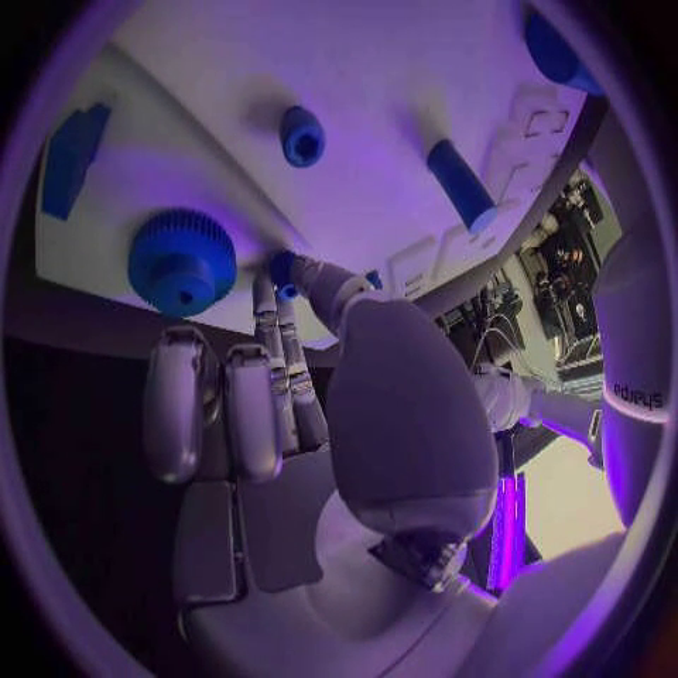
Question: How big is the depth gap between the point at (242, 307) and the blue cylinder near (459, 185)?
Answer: 8.8 cm

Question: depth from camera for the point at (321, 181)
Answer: 7.5 cm

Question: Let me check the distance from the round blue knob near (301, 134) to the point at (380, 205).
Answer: 7.2 cm

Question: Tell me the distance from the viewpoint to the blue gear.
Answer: 6.9 cm

